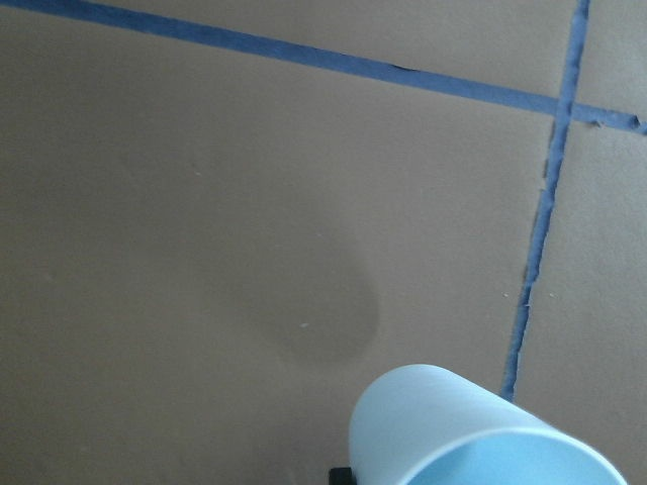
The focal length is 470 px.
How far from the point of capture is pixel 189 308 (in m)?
0.25

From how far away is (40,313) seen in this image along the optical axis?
240mm

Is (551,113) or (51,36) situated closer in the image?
(51,36)

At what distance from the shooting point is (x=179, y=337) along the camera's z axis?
0.25 metres

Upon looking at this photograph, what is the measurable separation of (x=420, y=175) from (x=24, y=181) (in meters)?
0.20

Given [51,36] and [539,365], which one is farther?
[539,365]

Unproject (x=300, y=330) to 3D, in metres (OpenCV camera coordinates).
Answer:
(-0.012, 0.046, 0.251)

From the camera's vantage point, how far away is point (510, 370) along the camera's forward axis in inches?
10.41

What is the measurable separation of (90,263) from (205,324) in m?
0.07

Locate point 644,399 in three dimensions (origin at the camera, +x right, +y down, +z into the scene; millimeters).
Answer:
(189, 91, 275)

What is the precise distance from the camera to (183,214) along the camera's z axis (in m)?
0.24

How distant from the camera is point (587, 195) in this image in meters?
0.26

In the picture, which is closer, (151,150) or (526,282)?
(151,150)

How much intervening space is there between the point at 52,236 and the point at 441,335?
0.692ft

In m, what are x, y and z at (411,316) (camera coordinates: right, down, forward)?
(0.048, 0.039, 0.256)

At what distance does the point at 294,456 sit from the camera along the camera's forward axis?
0.25 m

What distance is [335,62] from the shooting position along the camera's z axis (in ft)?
0.81

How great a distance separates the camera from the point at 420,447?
0.566 ft

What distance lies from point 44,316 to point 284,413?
0.13m

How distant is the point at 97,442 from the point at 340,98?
0.724 feet

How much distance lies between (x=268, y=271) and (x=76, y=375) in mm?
113
